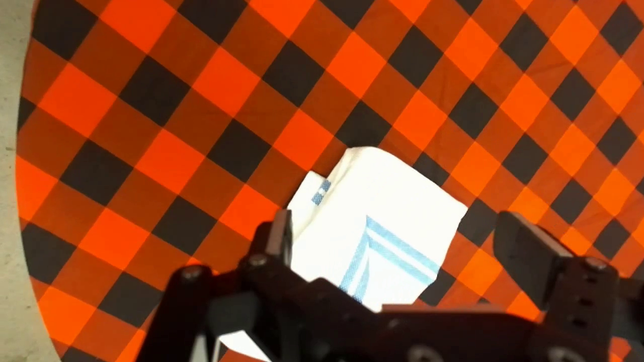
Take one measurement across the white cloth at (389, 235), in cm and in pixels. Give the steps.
Actual span ≈ 15.2 cm
Endpoints: (295, 192), (443, 260)
Span in the image = √((443 − 295)² + (260 − 192)²) = 163 px
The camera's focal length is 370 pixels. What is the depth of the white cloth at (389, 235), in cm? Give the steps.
Depth = focal length × actual span ÷ span in the image = 370 × 15.2 ÷ 163 = 34.5 cm
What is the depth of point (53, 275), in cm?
30.8
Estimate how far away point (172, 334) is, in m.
0.085
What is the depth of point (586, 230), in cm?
41.5
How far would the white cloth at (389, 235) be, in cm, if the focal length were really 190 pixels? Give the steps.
Depth = focal length × actual span ÷ span in the image = 190 × 15.2 ÷ 163 = 17.7 cm
